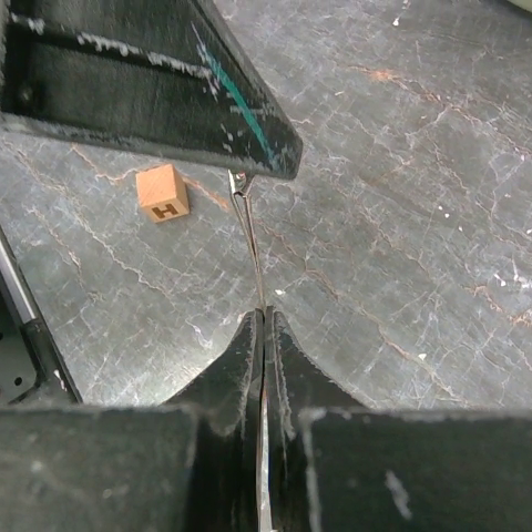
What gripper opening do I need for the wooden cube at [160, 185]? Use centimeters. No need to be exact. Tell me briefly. The true width of the wooden cube at [160, 185] is 4 centimetres.
